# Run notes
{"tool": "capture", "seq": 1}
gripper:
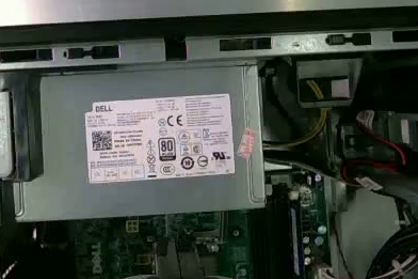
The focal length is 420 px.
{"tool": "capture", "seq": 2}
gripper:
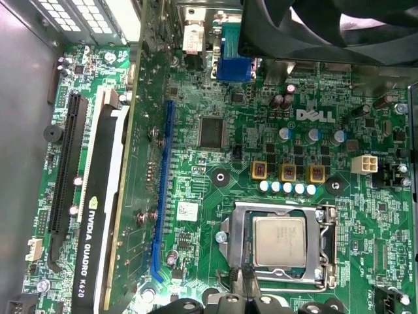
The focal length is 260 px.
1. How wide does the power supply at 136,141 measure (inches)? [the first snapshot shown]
3.0 in.
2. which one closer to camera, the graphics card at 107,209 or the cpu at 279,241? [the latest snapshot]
The graphics card.
